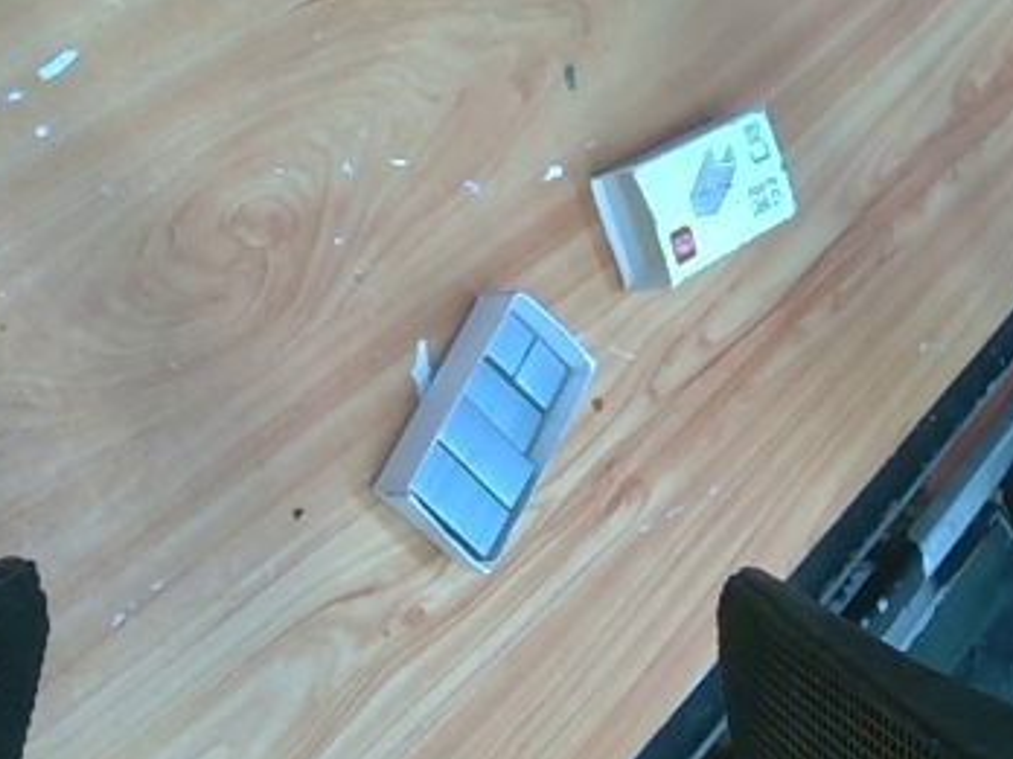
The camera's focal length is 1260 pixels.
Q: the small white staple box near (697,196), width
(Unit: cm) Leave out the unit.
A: 3.1
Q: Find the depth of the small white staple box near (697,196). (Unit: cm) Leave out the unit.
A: 31.2
